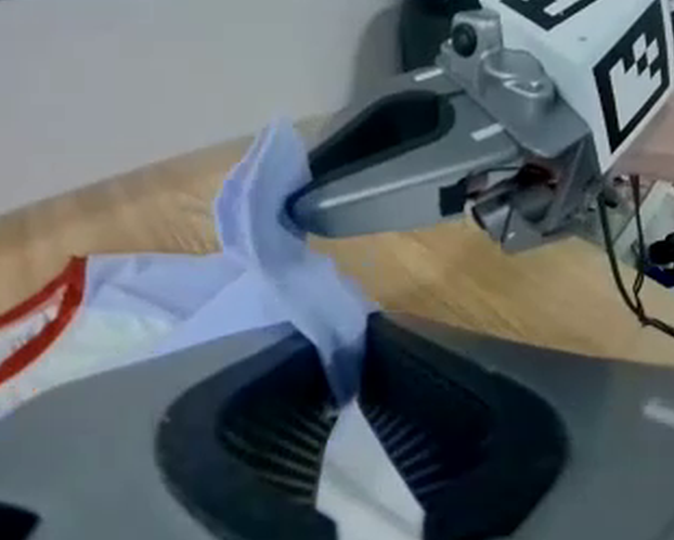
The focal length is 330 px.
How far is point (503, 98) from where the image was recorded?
116 millimetres

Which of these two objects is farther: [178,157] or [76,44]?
[178,157]

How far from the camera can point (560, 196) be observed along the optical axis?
4.87 inches

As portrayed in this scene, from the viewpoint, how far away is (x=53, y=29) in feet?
0.647

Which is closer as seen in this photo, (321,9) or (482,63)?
(482,63)

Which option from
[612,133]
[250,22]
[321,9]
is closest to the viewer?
[612,133]

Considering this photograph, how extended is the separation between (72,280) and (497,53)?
1.160ft

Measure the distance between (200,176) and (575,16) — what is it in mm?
411

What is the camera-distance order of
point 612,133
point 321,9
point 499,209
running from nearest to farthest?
point 612,133 < point 499,209 < point 321,9

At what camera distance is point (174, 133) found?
0.384m

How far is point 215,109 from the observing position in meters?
0.402

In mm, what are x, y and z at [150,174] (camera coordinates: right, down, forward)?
(-242, -109, 377)

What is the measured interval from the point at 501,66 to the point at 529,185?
5.9 cm

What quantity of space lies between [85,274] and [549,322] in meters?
0.440

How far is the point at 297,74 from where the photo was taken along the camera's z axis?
1.508 feet

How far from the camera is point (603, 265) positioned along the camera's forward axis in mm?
379

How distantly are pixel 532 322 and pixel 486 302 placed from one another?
0.051 meters

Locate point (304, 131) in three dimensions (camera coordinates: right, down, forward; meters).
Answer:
(-0.056, -0.229, 0.512)

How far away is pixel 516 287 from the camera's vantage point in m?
0.344

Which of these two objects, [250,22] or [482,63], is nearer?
[482,63]

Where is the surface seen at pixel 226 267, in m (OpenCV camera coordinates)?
(-0.099, 0.001, 0.294)

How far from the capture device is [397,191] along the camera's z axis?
12.6 cm

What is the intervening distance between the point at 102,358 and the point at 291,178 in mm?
208
